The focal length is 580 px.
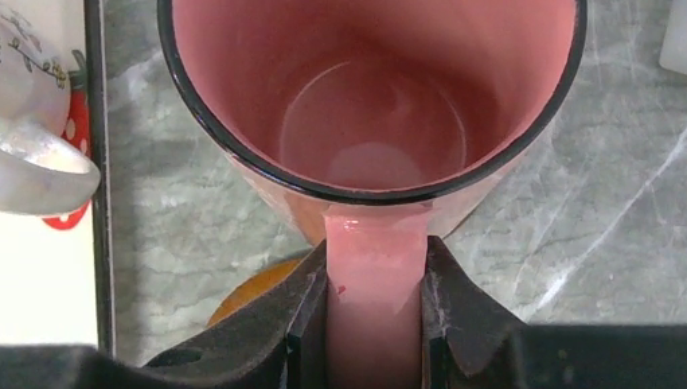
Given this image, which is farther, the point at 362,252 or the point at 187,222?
the point at 187,222

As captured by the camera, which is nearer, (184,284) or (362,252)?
(362,252)

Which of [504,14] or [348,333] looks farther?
[504,14]

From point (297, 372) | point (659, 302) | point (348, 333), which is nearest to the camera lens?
point (297, 372)

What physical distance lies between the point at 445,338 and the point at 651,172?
23.8cm

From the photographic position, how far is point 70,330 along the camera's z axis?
27.0cm

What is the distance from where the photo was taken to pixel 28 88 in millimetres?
243

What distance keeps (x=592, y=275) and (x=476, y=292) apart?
19.5 cm

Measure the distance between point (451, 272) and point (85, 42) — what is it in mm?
227

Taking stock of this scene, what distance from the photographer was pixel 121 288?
277 mm

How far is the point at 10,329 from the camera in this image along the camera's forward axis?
10.73 inches

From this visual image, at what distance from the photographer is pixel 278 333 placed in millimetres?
87

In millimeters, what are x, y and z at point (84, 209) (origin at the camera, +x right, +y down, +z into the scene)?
(-115, 6, 273)

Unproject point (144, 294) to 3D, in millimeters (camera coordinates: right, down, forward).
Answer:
(-89, 45, 277)

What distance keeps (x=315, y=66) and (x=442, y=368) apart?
135mm

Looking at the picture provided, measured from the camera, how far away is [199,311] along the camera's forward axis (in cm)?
27.5

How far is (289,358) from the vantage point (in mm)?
83

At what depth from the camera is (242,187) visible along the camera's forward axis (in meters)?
0.28

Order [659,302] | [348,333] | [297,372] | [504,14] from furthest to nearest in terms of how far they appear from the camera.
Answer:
[659,302] → [504,14] → [348,333] → [297,372]

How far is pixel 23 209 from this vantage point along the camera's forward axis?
198mm

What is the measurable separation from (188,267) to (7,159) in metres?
0.11

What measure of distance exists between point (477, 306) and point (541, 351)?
0.06 metres

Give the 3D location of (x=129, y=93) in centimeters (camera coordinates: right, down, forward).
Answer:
(-10.0, -4.8, 28.6)
